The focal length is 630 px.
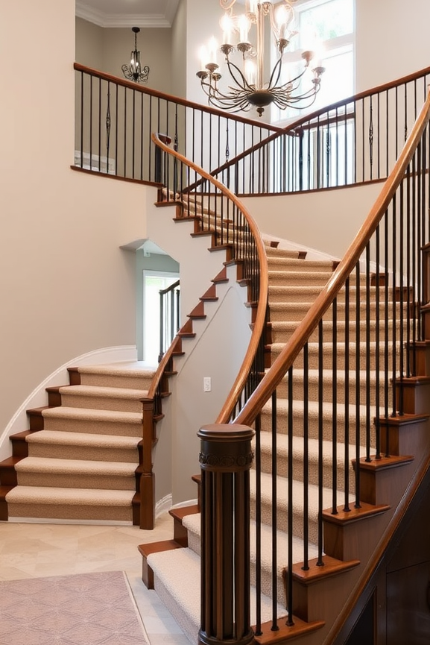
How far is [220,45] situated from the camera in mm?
4329

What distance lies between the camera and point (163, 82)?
32.2ft

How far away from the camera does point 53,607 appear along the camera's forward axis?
3.60 m

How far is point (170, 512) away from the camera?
4.07 m

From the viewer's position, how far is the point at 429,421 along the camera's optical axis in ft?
10.3

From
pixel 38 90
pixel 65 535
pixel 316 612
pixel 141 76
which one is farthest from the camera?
pixel 141 76

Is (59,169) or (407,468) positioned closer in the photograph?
(407,468)

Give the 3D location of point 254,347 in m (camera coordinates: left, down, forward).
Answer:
(-0.24, 0.14, 3.85)

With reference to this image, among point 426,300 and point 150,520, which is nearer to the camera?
point 426,300

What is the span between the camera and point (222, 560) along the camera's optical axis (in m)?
2.25

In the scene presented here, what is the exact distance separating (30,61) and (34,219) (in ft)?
4.69

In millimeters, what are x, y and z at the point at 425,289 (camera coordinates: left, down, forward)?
(-1152, -183, 3400)

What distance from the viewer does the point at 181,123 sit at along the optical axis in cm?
955

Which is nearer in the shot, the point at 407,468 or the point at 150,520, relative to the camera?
the point at 407,468

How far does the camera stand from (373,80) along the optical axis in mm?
7132

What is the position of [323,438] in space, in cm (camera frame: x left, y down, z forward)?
(-60, 63, 349)

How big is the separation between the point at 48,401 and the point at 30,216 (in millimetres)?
1677

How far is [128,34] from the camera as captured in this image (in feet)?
32.3

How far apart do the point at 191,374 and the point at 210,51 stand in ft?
8.51

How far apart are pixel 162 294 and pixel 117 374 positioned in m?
1.77

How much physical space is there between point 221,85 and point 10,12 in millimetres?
4187

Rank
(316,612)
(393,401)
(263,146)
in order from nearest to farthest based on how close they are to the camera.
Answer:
(316,612)
(393,401)
(263,146)

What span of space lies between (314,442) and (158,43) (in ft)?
27.3
